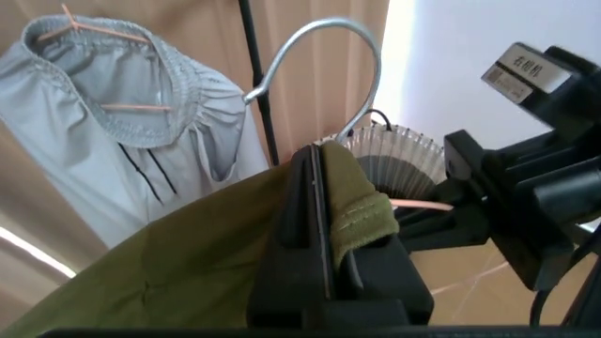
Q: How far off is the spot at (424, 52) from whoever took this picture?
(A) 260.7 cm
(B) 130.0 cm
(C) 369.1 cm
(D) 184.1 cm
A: B
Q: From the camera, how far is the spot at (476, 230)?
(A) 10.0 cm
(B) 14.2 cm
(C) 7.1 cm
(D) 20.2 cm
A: D
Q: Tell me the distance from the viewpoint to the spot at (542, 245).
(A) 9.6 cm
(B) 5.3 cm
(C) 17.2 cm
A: C
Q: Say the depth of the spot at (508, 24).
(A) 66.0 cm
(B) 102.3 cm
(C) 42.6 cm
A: B
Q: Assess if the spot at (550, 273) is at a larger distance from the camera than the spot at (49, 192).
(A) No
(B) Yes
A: A
